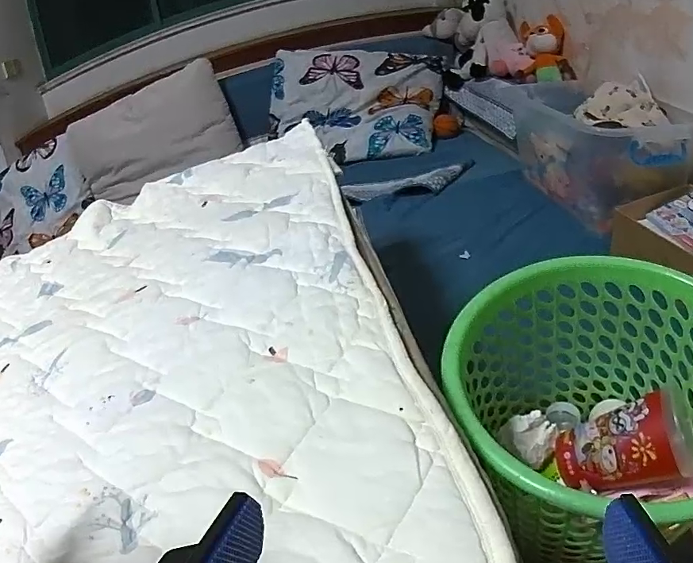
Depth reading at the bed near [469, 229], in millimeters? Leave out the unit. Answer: 1045
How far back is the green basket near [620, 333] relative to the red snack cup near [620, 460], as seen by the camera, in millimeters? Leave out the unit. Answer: 107
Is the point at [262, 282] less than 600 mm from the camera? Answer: yes
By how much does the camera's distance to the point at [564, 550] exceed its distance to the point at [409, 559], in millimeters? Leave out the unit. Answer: 112
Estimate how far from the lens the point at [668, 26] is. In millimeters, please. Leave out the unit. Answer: 831
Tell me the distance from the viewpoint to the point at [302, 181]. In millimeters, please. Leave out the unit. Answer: 600
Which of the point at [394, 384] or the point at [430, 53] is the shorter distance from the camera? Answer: point at [394, 384]
